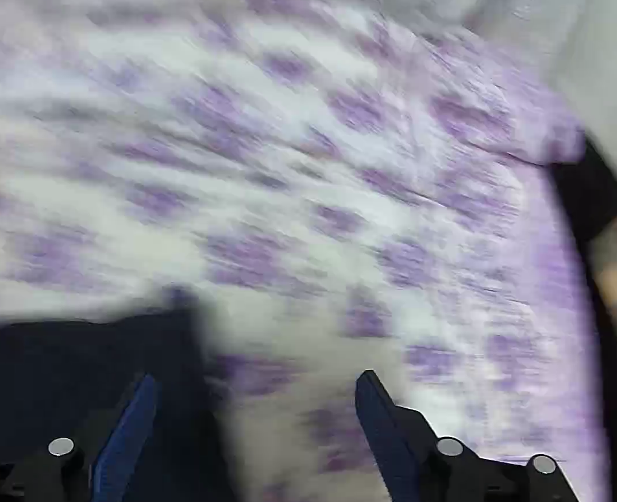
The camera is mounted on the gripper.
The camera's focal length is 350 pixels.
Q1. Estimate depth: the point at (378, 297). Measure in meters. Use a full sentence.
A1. The point at (378, 297) appears at a camera distance of 0.288 meters.

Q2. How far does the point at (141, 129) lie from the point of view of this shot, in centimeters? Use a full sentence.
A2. The range from the camera to the point at (141, 129) is 27.4 centimeters.

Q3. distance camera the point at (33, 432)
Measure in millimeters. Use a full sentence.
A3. The depth of the point at (33, 432) is 146 millimeters.

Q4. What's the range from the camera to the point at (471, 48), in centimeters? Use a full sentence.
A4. From where the picture was taken, the point at (471, 48) is about 33.7 centimeters away.

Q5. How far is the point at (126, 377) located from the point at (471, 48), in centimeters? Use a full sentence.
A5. The distance of the point at (126, 377) from the point at (471, 48) is about 47.1 centimeters.

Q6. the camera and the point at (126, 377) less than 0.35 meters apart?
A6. yep

